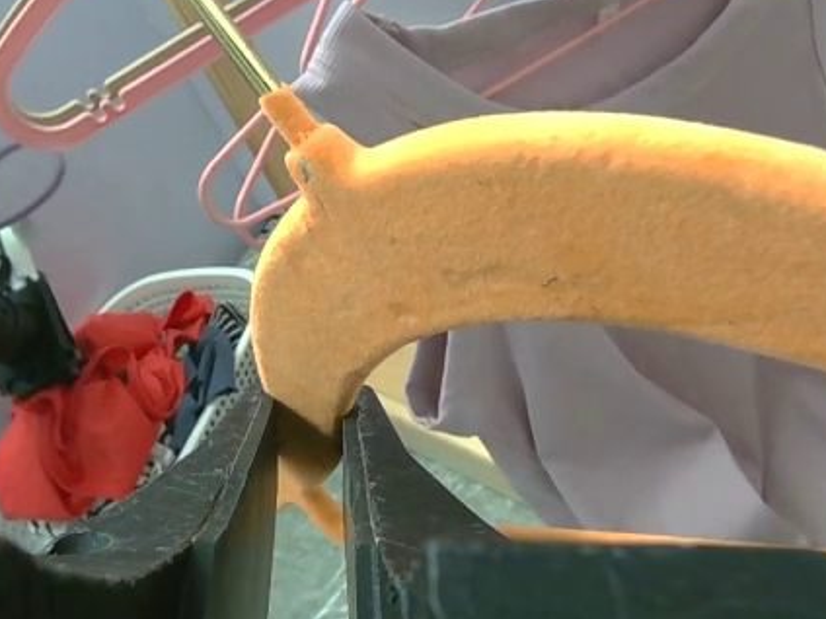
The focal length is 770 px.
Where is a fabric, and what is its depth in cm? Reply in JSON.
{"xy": [628, 431], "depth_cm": 43.2}
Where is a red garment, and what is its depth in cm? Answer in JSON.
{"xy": [75, 446], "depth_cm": 63.8}
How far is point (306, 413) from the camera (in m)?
0.13
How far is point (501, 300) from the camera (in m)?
0.09
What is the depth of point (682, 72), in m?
0.38
